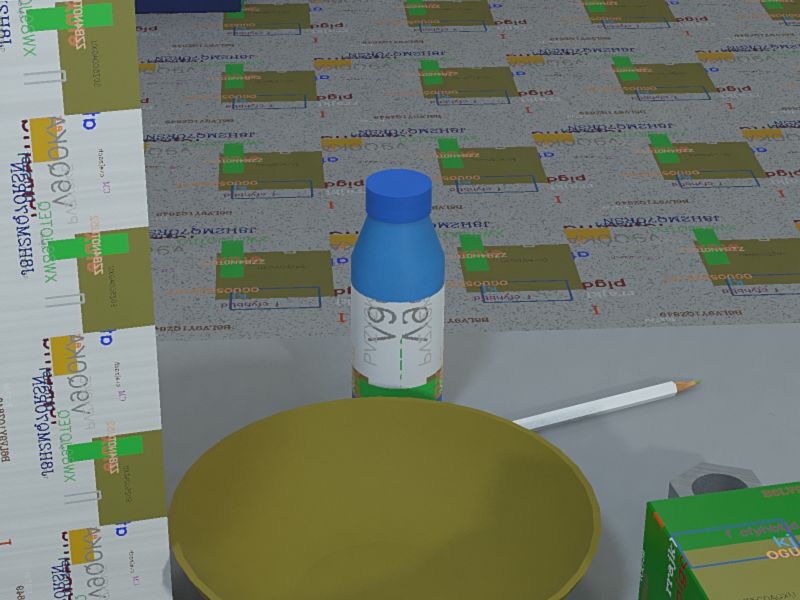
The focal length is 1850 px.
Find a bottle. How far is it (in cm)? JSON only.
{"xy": [397, 291], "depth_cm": 83.3}
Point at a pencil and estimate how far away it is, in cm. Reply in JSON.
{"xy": [604, 405], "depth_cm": 88.7}
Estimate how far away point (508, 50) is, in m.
3.403
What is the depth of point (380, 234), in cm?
82.8
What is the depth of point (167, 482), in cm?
83.7
